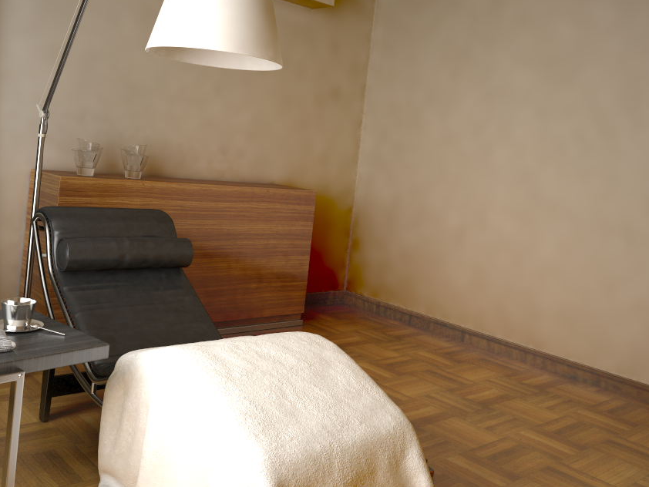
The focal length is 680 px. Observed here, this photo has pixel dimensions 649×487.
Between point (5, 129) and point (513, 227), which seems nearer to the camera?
point (5, 129)

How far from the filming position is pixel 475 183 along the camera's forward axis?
448cm

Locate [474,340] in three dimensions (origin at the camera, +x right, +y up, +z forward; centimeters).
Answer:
(98, -63, 451)

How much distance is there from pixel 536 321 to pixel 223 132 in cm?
230

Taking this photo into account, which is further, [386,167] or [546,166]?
[386,167]

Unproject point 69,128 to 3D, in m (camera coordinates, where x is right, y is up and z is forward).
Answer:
(-1.42, 0.64, 3.77)

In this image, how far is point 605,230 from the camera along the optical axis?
151 inches

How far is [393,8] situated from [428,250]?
1837 millimetres

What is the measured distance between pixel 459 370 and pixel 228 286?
1431 mm

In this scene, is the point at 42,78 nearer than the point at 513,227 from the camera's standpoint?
Yes

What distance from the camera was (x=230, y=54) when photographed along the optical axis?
241cm

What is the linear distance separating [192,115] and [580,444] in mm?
2843

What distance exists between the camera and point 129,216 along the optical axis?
3035mm

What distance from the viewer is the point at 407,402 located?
3.34m

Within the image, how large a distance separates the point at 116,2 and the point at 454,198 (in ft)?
8.11

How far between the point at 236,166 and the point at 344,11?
147cm

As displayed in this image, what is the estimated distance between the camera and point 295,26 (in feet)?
15.3

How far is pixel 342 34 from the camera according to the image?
496 centimetres

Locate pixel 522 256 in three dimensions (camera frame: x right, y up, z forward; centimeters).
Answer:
(123, -8, 423)

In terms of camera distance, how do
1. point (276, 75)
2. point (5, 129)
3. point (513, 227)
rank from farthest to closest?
point (276, 75) → point (513, 227) → point (5, 129)

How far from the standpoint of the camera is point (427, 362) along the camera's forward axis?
4031 millimetres

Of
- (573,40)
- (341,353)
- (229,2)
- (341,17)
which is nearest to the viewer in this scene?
(229,2)

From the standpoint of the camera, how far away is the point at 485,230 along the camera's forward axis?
443 cm
